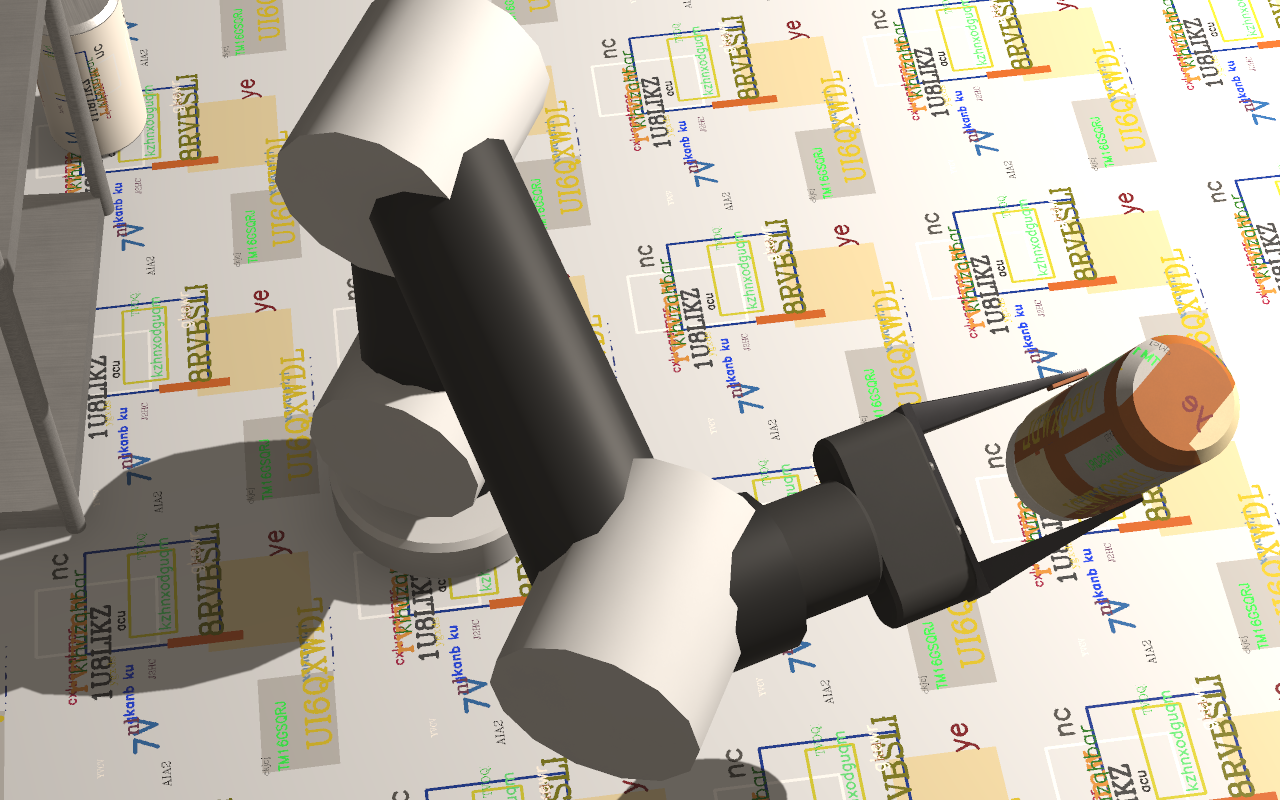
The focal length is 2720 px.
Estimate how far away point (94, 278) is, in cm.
175.5
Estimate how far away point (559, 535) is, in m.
1.28
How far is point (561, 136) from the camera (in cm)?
183.9
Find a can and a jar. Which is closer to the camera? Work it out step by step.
Can: pixel (98, 77), depth ≈ 177.5 cm
Jar: pixel (1124, 429), depth ≈ 131.2 cm
Compare the depths: 131.2 < 177.5
Answer: jar
